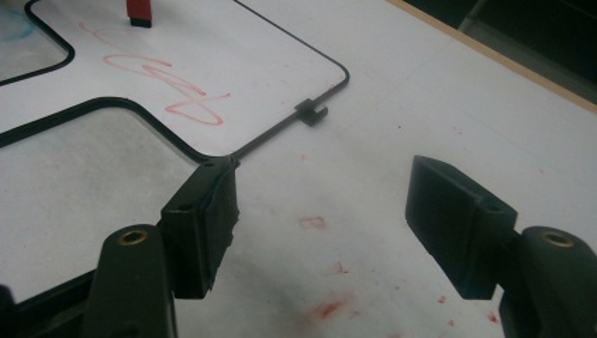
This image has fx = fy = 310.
lens-to-red scribble at (169,80) distance: 20.3cm
depth to the spot at pixel (382,82): 27.2cm
depth to the spot at pixel (542,233): 6.8cm
nearer to lens (the spot at pixel (576,119) / the spot at pixel (506,242)): the spot at pixel (506,242)
lens-to-spot at pixel (376,20) distance: 35.8cm
the spot at pixel (83,28) camera distance: 21.5cm
